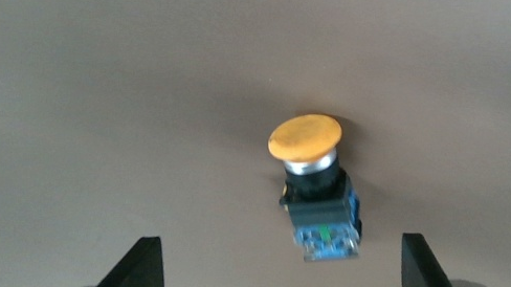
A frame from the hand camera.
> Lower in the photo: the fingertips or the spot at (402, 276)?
the spot at (402, 276)
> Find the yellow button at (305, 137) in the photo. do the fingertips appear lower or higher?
lower
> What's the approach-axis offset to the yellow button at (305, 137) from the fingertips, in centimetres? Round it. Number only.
5
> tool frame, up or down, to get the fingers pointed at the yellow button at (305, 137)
up
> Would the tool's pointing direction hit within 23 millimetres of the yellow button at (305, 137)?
no
